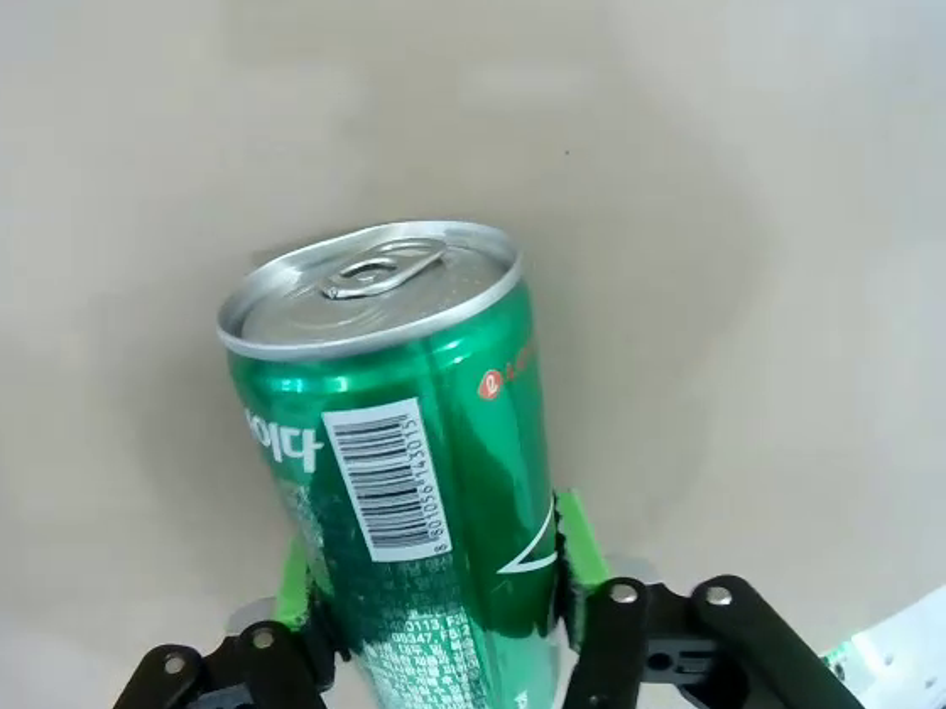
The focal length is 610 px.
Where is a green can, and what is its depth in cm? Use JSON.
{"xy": [380, 341], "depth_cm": 8.2}
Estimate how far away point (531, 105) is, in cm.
11.4
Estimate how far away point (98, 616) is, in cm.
17.0
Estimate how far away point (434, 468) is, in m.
0.090
